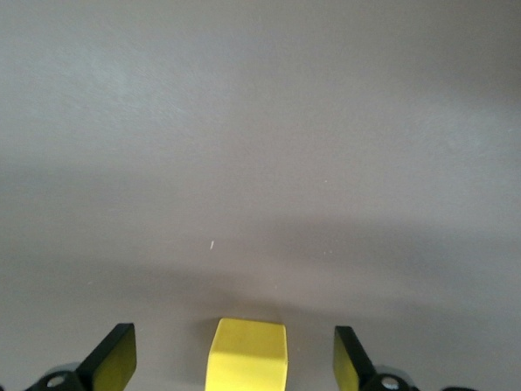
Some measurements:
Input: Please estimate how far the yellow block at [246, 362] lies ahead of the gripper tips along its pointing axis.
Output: 3.7 cm
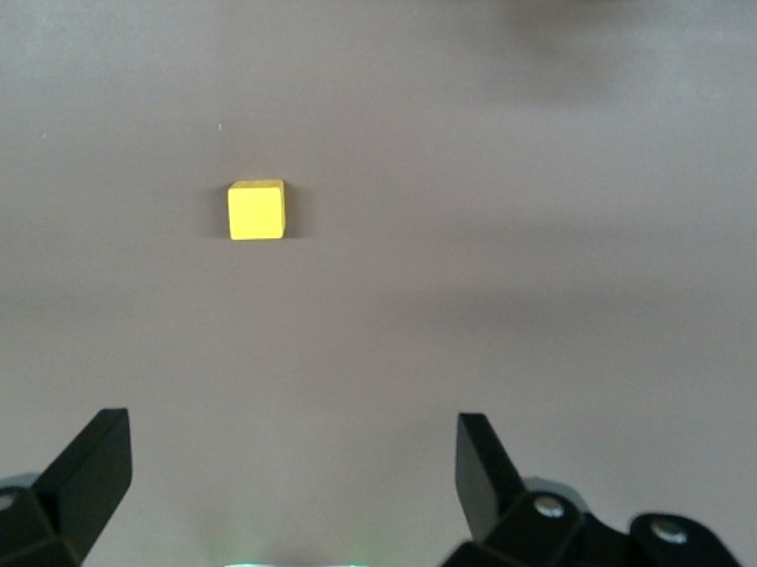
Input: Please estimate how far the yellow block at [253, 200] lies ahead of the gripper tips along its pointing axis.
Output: 35.9 cm
